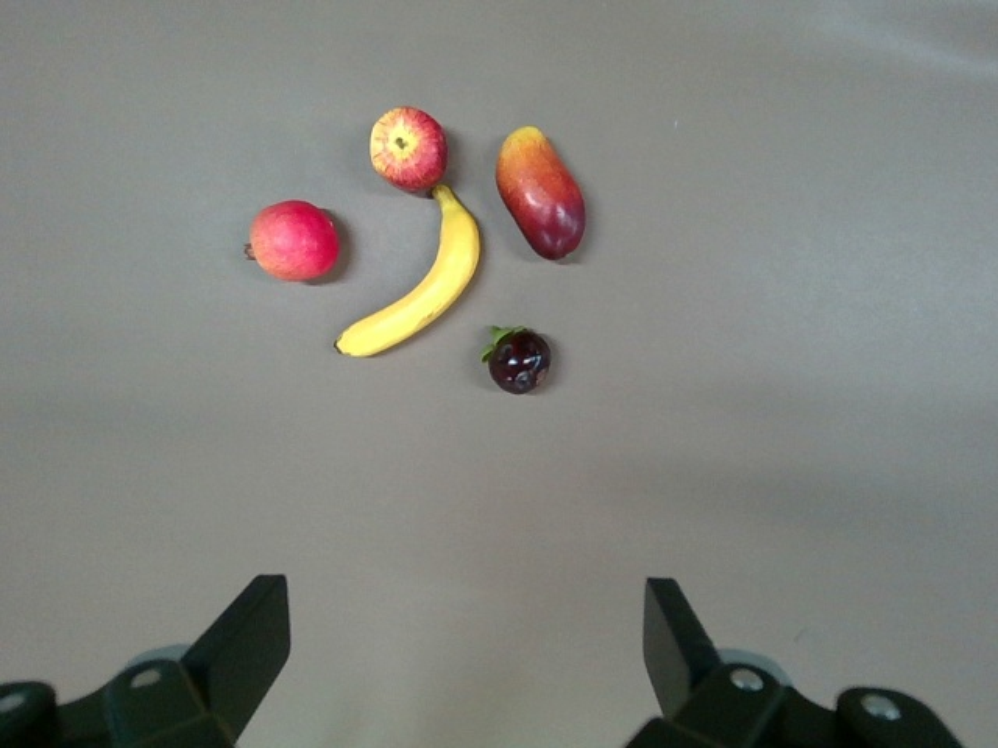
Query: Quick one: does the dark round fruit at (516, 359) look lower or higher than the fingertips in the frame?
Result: Higher
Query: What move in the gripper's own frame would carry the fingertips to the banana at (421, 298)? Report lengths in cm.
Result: Left by 6.8 centimeters; up by 10.4 centimeters; forward by 41.5 centimeters
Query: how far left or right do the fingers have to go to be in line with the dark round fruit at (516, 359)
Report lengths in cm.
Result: Right by 2.1 centimeters
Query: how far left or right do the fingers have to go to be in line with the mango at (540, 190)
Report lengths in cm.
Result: Right by 4.2 centimeters
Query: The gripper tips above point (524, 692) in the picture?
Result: Yes
